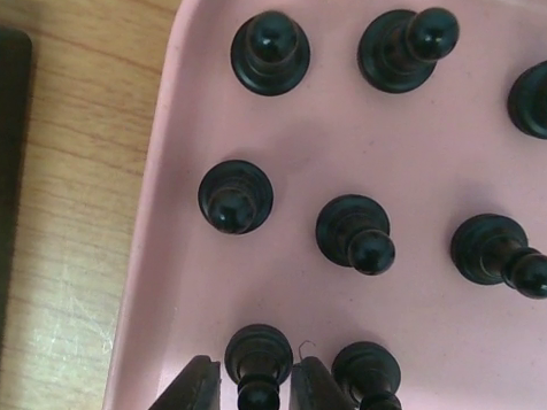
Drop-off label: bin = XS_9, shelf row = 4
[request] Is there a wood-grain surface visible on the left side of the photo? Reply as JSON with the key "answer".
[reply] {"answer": "yes"}
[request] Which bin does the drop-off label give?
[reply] The label gives bin XS_9.
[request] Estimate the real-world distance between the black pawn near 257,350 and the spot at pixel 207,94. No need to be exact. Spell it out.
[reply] two inches
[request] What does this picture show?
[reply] Several dark chess pawns stand in a pink tray on a wood-grain surface, with a gripper's dark fingers around one of them at the bottom edge.
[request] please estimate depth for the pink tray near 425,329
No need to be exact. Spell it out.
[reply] four inches
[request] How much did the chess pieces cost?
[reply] I can't tell what they cost from a photo.
